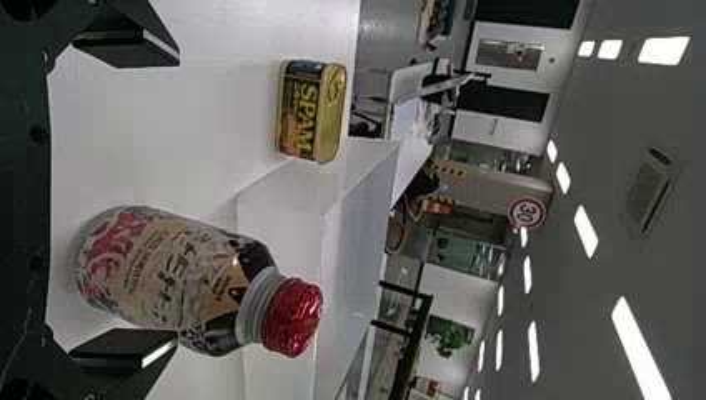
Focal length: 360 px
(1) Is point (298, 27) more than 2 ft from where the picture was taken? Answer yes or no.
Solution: no
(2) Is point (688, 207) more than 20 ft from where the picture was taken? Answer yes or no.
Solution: no
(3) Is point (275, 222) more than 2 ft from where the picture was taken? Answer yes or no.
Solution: no
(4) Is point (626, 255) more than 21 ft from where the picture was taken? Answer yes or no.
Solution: no
